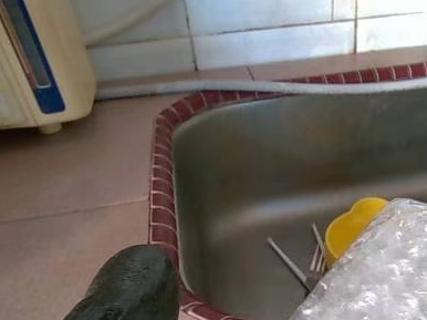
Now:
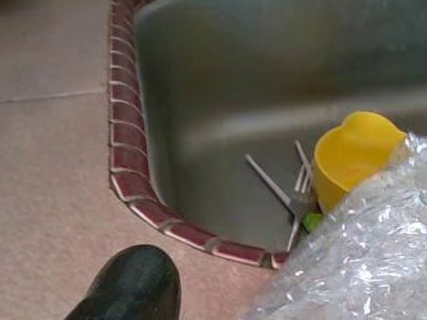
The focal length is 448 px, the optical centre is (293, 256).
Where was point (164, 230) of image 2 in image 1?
[187, 311]
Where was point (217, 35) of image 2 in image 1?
[241, 142]
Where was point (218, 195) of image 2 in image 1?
[243, 275]
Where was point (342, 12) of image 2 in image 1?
[347, 116]
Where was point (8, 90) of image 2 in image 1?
[74, 201]
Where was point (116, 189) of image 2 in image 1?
hidden
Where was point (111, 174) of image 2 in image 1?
hidden
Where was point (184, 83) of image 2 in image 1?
[213, 181]
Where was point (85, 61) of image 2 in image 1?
[133, 175]
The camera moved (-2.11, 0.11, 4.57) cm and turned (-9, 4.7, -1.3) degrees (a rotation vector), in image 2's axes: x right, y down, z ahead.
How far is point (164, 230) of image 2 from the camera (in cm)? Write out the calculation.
Match in image 1: (187, 311)
Lens distortion: small
With the camera's turn undone = (187, 311) rotated by (9, -4.7, 1.3) degrees = (148, 238)
Shift in x = 148 − 164 = -16 px
Pixels from centre = 148 − 293 = -145 px
Depth = (focal length × move right − pixels from centre × move ahead) / shift = (448 × (-2.11) − (-145) × 4.57) / (-16) = (-945.28 − (-662.65)) / (-16) = -282.63 / (-16) = 17.7 cm
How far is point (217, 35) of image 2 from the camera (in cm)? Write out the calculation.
Match in image 1: (241, 142)
Lens distortion: small
With the camera's turn undone = (241, 142) rotated by (9, -4.7, 1.3) degrees = (203, 59)
Shift in y = 59 − 35 = 24 px
Pixels from centre = 59 − 256 = -197 px
Depth = (focal length × move down − pixels from centre × move ahead) / shift = (448 × 0.11 − (-197) × 4.57) / 24 = (49.28 − (-900.29)) / 24 = 949.57 / 24 = 39.6 cm
